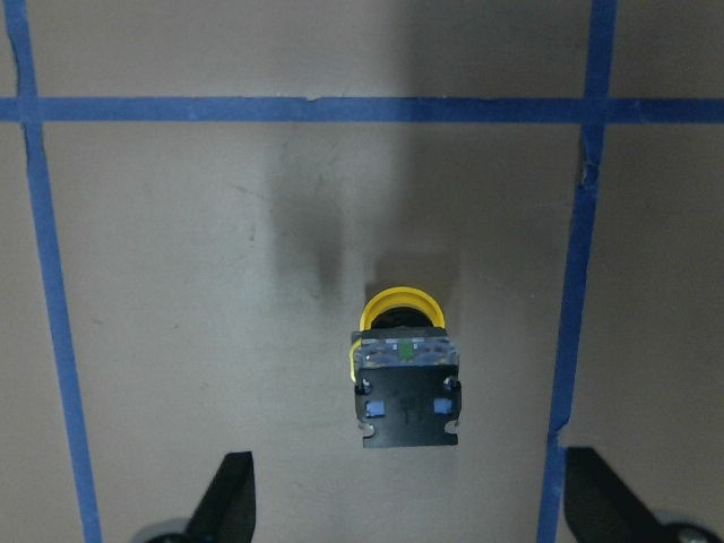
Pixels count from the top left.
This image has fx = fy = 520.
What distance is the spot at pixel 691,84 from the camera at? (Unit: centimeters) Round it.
21 cm.

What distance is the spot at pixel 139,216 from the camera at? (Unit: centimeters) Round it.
24 cm.

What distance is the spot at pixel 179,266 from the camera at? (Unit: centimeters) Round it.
24 cm.

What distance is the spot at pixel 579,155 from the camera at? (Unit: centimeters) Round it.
22 cm.

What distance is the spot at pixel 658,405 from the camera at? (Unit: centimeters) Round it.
25 cm.

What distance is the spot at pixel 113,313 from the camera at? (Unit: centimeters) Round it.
25 cm.

